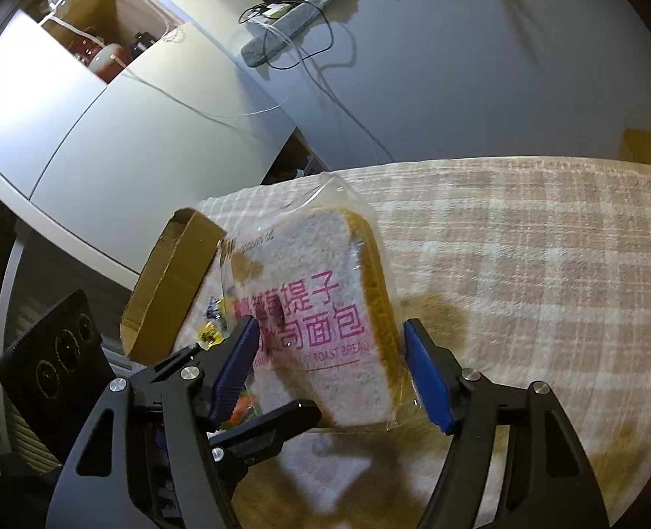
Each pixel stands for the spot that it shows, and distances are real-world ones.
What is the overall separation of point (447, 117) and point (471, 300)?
22.15 inches

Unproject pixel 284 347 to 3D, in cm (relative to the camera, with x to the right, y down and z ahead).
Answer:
(-1.9, 3.9, 11.9)

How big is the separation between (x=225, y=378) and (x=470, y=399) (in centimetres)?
7.9

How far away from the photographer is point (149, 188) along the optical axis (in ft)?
1.588

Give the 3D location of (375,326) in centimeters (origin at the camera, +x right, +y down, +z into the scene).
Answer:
(2.0, 2.5, 10.2)

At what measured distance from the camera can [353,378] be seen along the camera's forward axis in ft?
0.341

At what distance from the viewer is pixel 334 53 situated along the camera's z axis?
1.555ft

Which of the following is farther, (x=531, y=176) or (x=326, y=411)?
(x=531, y=176)

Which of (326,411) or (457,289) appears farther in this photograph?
(457,289)

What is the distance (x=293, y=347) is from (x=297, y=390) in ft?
0.073

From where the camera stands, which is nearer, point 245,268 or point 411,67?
point 245,268

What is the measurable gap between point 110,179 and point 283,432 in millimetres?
602

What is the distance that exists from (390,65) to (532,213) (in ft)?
1.681

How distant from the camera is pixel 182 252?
335 mm

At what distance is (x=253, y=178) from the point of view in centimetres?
69.5

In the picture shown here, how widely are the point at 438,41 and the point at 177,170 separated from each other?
649 mm

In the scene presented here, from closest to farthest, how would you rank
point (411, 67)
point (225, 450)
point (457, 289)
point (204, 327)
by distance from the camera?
point (225, 450)
point (457, 289)
point (204, 327)
point (411, 67)

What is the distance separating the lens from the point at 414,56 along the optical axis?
40.6 centimetres

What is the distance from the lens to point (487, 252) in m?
0.153

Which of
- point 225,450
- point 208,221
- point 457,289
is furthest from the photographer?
point 208,221

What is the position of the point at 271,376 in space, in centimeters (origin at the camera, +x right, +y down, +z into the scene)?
(-2.7, 5.6, 12.2)

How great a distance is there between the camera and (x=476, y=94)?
417 mm

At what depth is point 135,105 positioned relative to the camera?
40.5 centimetres
